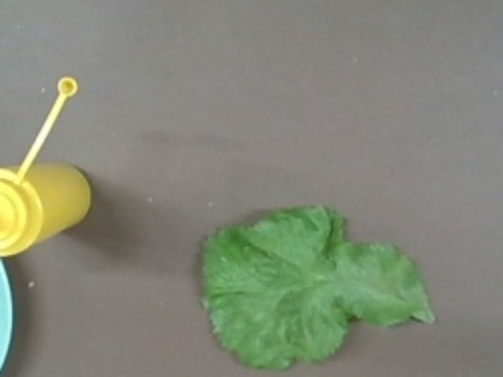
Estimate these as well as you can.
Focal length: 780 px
Suppose wrapping paper unrolled sideways across the frame reached the yellow squeeze bottle located at <9, 209> first and the green lettuce leaf second. Which edge, right or left, did it start at? left
When the yellow squeeze bottle located at <9, 209> is dragged toward the photo's centre, which side of it leads, left or right? right
